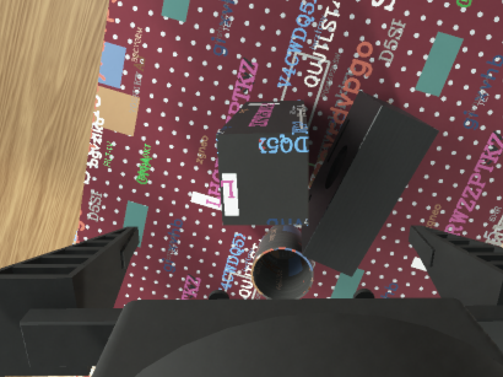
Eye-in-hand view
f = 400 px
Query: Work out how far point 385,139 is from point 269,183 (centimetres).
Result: Approximately 8.2 cm
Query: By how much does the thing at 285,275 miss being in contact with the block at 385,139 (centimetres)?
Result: Approximately 1.2 cm
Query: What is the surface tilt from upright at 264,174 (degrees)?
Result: Approximately 90°
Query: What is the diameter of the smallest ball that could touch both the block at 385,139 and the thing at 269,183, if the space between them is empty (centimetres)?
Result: Approximately 1.5 cm
